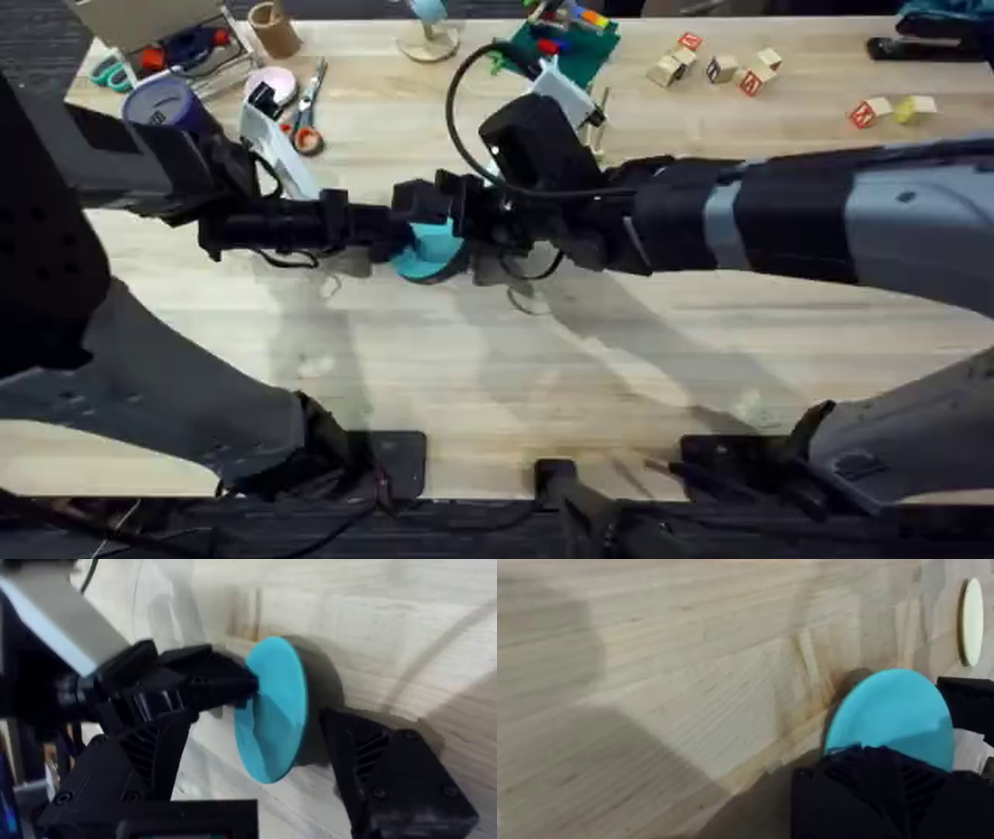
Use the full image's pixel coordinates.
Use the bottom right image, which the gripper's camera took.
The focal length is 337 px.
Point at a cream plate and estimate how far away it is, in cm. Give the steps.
Position in the image: (971, 622)
Endpoints: (972, 579), (972, 666)
Size in pixels = 666 - 579 = 87 px
Real size ~ 11.1 cm
Depth = focal length * real size / size in pixels = 337 * 11.1 / 87 = 43.0 cm
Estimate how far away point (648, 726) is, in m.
0.112
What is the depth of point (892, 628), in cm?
26.3
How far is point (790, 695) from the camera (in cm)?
16.9
